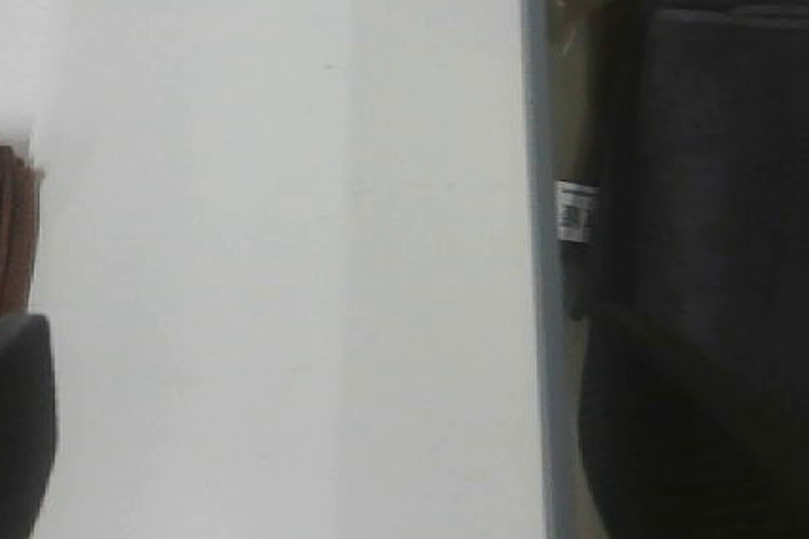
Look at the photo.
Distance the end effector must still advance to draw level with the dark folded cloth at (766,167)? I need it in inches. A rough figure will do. 10
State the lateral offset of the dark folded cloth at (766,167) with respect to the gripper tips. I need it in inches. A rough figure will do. right by 8
